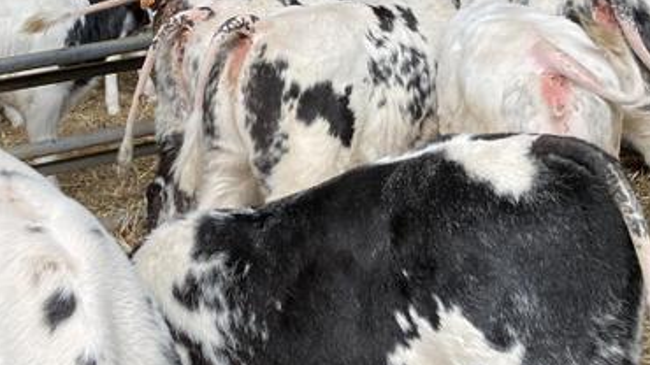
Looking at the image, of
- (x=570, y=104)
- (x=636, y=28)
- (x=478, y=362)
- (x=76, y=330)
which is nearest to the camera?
(x=76, y=330)

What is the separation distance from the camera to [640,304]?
7.94 feet

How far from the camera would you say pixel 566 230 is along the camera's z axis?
237cm

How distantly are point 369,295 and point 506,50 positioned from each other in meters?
1.22

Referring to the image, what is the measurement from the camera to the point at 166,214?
156 inches

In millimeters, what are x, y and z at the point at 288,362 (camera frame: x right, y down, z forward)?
(-70, 340, 2447)

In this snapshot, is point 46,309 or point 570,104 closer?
point 46,309

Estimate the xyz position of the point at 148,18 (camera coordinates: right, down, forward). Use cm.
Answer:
(-79, -74, 565)

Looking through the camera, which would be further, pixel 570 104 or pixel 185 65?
pixel 185 65

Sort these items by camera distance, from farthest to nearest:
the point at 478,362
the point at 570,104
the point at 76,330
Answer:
1. the point at 570,104
2. the point at 478,362
3. the point at 76,330

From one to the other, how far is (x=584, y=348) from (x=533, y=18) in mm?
1383

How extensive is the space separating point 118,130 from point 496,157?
2.47 m

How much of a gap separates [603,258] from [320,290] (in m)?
0.52

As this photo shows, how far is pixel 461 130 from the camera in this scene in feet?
11.8

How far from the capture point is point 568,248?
2.37 m

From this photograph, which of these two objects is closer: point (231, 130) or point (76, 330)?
point (76, 330)

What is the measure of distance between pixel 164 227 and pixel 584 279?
0.87 metres

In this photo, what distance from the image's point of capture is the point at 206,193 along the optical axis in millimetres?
3817

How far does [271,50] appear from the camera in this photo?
12.0 ft

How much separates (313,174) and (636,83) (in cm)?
103

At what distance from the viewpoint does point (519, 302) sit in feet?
7.64

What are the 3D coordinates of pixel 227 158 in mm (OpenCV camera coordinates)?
(-291, -71, 3791)

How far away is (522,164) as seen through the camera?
2431 millimetres
